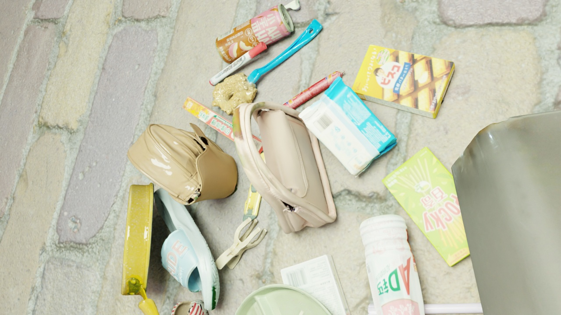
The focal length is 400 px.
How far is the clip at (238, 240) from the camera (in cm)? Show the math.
Edge pixels: (258, 221), (215, 263)
Physical size parallel to the image plane ≈ 10.2 cm
Size in the image = sqrt((258 - 215)^2 + (263 - 221)^2) = 60 px
Depth = focal length * physical size / size in the image = 400 * 10.2 / 60 = 68.0 cm
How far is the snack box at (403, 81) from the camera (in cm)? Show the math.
Edge pixels: (360, 67), (446, 91)
Physical size parallel to the image plane ≈ 14.4 cm
Size in the image = sqrt((446 - 360)^2 + (91 - 67)^2) = 89 px
Depth = focal length * physical size / size in the image = 400 * 14.4 / 89 = 64.7 cm
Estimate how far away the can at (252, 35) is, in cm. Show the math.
Edge pixels: (217, 50), (299, 9)
Physical size parallel to the image plane ≈ 17.6 cm
Size in the image = sqrt((299 - 217)^2 + (50 - 9)^2) = 92 px
Depth = focal length * physical size / size in the image = 400 * 17.6 / 92 = 76.5 cm
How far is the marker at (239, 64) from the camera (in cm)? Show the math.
Edge pixels: (210, 84), (265, 44)
Physical size parallel to the image plane ≈ 13.1 cm
Size in the image = sqrt((265 - 210)^2 + (84 - 44)^2) = 68 px
Depth = focal length * physical size / size in the image = 400 * 13.1 / 68 = 77.1 cm
